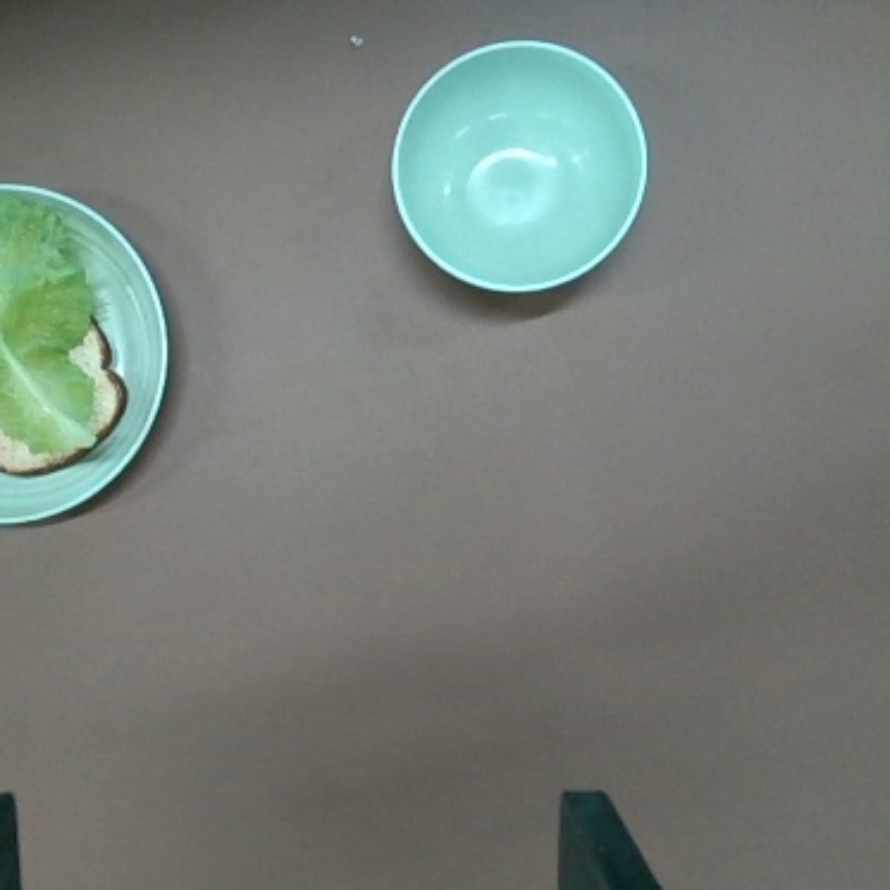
Getting the TCP in line with the green bowl near column 516, row 165 takes 4.2 in to the right and 7.9 in up.
In the end effector's own frame, reaching the green plate near column 139, row 337 takes a move of 4.5 in to the left, 4.1 in up and 15.7 in forward.
Along the gripper's pointing direction, the green bowl near column 516, row 165 lies ahead of the fingertips by 15.3 in.
